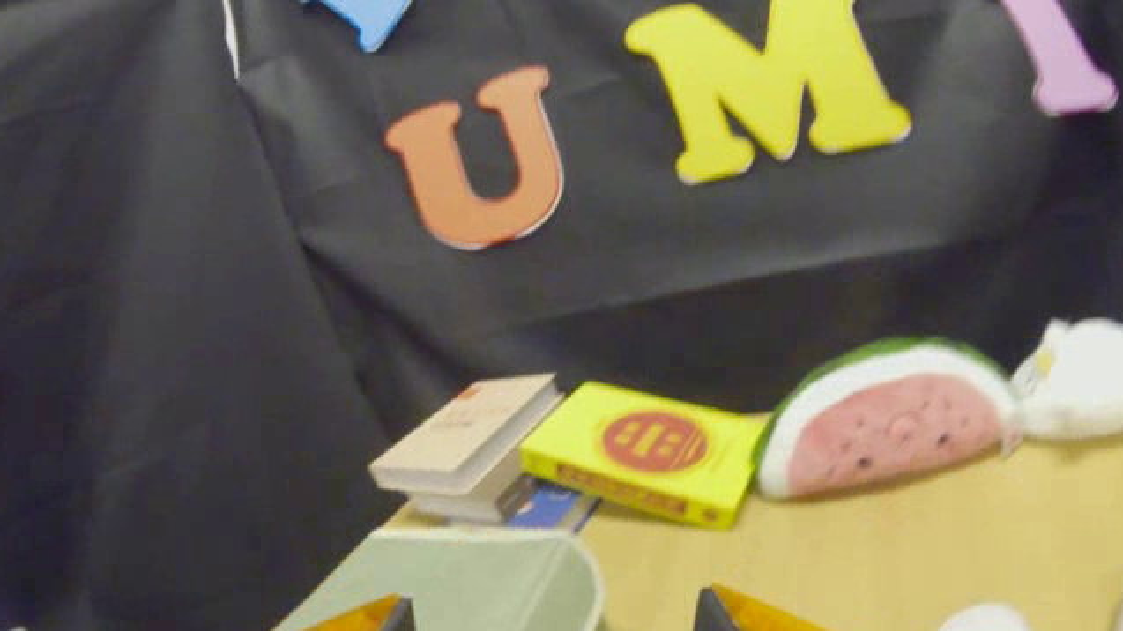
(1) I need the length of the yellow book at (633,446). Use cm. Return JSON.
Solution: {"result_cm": 24.1}
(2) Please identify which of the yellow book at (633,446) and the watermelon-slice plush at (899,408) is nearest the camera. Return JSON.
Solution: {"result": "watermelon-slice plush"}
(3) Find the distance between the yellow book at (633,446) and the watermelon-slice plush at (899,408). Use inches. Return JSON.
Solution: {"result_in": 11.2}
